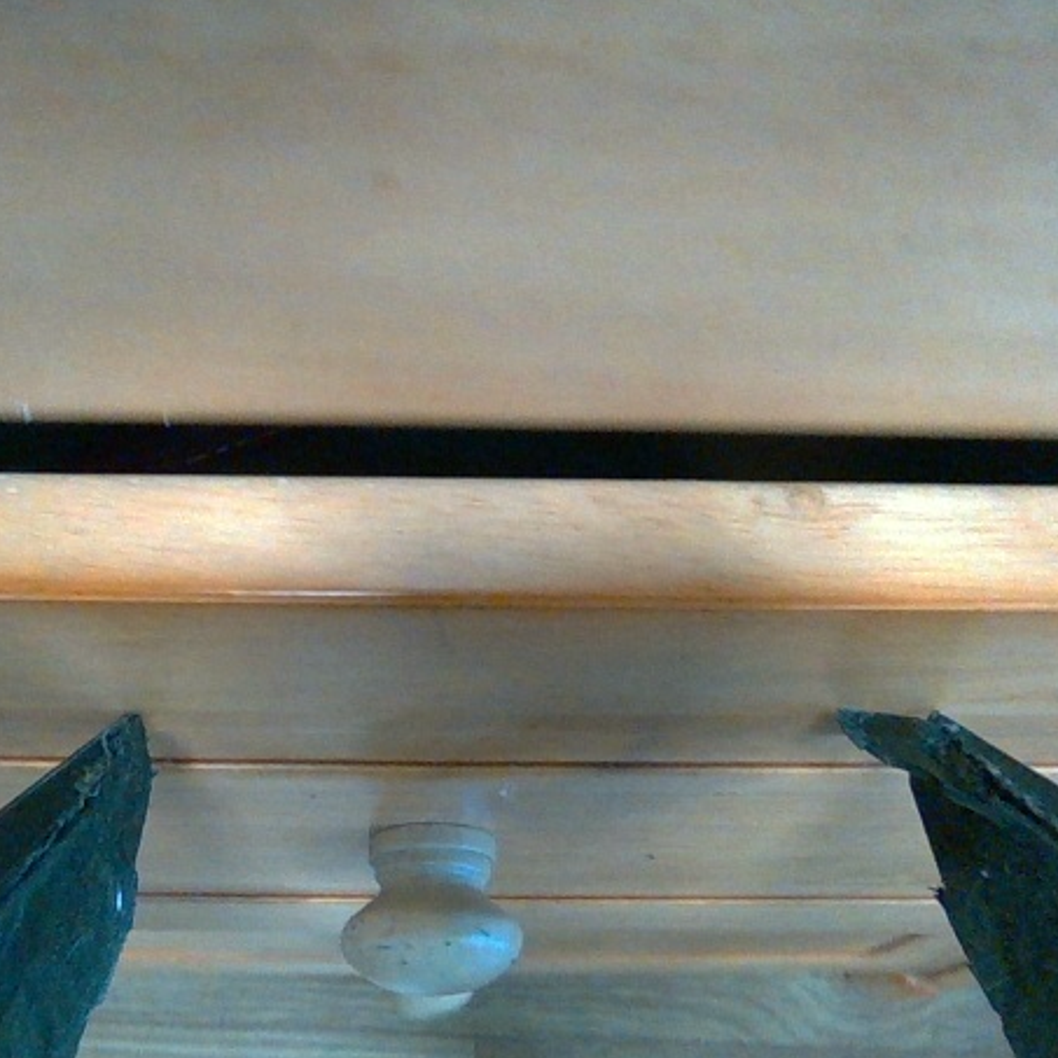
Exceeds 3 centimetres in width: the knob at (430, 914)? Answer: No
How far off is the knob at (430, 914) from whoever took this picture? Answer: 4.2 inches
